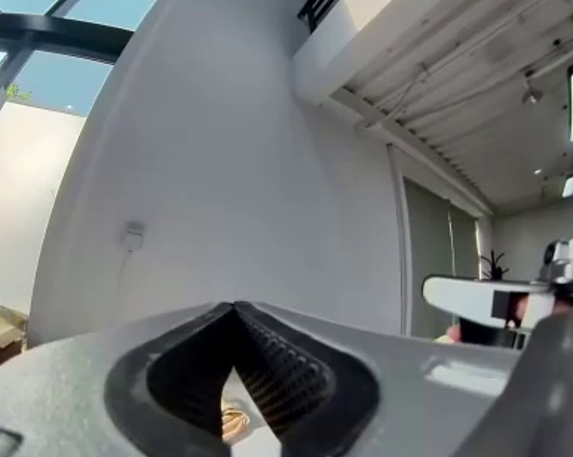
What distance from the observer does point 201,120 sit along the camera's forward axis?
104.3 cm

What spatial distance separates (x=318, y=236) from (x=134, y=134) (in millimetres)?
1163

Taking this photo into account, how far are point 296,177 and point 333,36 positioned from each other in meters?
0.955

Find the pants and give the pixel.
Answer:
(232, 422)

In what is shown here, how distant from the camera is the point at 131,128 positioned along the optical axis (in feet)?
2.722

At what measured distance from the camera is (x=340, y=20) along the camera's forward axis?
1077mm

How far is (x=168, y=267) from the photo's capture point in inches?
34.88

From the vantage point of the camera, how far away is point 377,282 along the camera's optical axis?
5.470ft

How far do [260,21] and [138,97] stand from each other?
136.5 centimetres

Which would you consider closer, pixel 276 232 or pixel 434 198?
pixel 276 232

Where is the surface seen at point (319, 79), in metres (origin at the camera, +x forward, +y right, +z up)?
(1.324, 0.264, 0.980)

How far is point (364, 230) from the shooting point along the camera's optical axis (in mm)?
1657

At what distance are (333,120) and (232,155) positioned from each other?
97.5cm

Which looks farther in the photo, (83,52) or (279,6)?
(279,6)

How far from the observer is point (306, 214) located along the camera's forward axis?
53.47 inches

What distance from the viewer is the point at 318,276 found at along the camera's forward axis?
1.340 metres

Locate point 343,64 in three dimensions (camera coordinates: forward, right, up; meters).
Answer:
(1.195, 0.403, 0.995)

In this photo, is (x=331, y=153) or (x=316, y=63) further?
(x=331, y=153)
